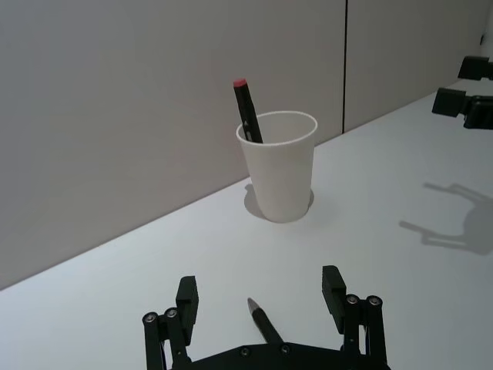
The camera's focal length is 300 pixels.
the pen holder near [280, 163] depth (inches)	12
the pen holder near [280, 163] width (real) (inches)	3
length estimate for the pen holder near [280, 163] (inches)	5
